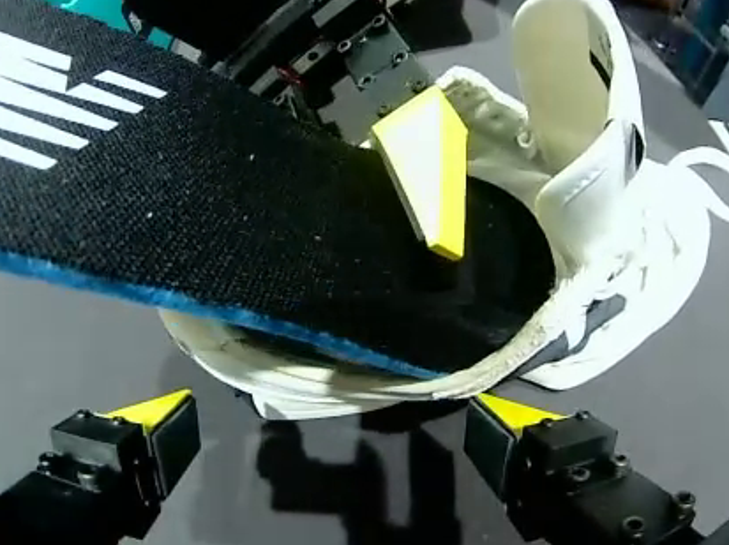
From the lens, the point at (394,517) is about 16 cm away.
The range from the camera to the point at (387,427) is 18 cm.
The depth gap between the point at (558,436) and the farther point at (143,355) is 13 cm.
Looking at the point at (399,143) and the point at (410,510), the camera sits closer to the point at (399,143).
